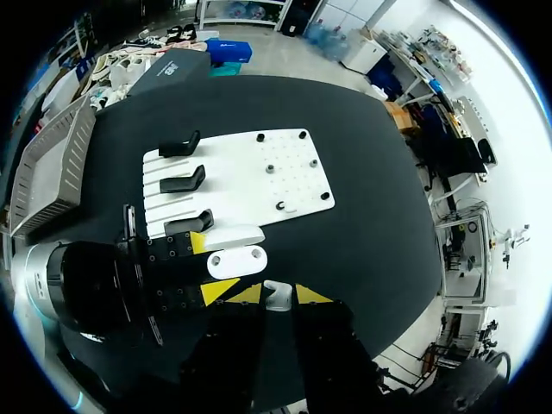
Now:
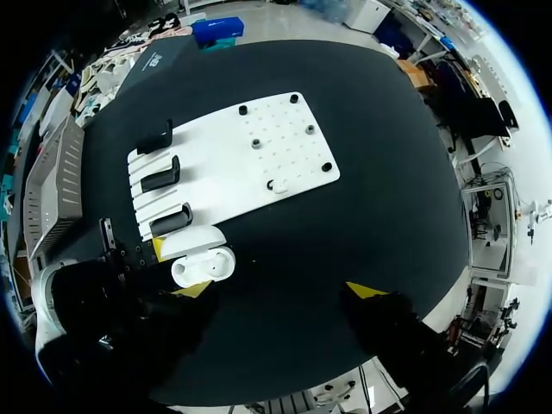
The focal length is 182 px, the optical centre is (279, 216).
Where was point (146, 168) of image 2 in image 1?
[162, 171]
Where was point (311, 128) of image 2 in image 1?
[315, 162]
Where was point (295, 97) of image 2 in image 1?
[303, 133]
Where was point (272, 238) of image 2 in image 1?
[276, 252]
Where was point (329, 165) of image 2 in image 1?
[327, 194]
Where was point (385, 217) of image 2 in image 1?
[369, 242]
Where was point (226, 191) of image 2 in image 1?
[240, 206]
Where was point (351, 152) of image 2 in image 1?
[344, 185]
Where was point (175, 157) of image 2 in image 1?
[201, 166]
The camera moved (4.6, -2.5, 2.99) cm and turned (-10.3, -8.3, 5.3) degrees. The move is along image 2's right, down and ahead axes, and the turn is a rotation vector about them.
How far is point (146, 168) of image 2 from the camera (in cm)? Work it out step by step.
Match in image 1: (162, 171)
Lens distortion: too large to triangulate
Estimated depth ≈ 20.9 cm
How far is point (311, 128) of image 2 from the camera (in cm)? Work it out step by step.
Match in image 1: (315, 162)
Lens distortion: too large to triangulate
Estimated depth ≈ 23.3 cm
